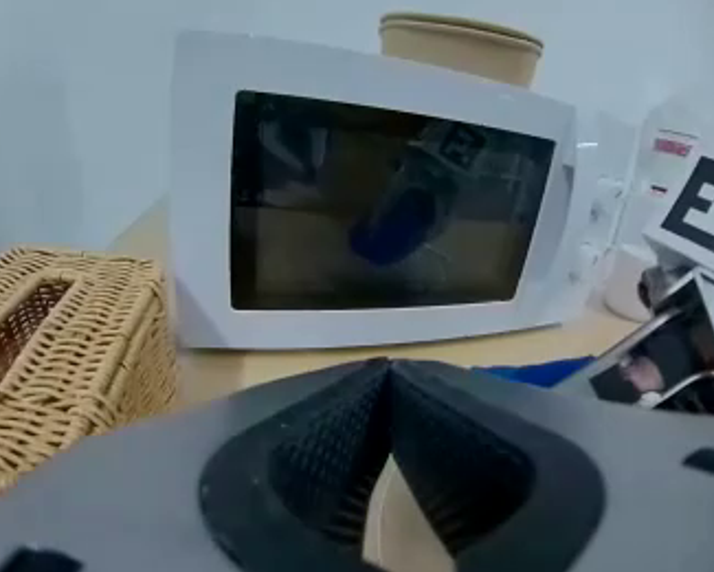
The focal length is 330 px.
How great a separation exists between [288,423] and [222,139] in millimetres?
191

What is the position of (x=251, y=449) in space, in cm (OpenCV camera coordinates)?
(-2.1, 3.3, 6.6)

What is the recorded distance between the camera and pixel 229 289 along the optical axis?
259mm

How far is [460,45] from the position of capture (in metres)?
0.233

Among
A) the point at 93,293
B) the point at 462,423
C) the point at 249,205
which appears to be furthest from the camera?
the point at 249,205

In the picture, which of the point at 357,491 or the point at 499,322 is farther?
the point at 499,322

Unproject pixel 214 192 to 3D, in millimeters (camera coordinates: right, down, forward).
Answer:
(-101, -61, 217)

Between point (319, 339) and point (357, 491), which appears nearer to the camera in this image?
point (357, 491)

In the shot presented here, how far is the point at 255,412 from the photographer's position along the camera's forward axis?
80 millimetres

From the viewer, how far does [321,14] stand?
0.711 meters

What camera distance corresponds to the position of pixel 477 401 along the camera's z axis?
0.264ft

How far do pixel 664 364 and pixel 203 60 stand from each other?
0.302 meters

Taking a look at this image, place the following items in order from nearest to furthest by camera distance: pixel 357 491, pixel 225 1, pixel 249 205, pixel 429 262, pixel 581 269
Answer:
1. pixel 357 491
2. pixel 249 205
3. pixel 429 262
4. pixel 581 269
5. pixel 225 1

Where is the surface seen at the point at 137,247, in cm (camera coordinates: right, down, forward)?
(-31.9, -4.1, 44.4)

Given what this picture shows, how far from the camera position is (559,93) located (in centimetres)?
95.4

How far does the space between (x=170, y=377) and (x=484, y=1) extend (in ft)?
4.000

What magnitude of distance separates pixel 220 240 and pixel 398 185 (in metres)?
0.140

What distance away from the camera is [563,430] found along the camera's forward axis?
64 millimetres

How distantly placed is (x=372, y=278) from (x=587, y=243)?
0.233 metres

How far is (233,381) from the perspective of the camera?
0.277m

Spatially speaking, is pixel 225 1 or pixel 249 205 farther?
pixel 225 1

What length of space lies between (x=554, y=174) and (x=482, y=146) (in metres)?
0.089

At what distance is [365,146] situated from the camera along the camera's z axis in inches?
8.74
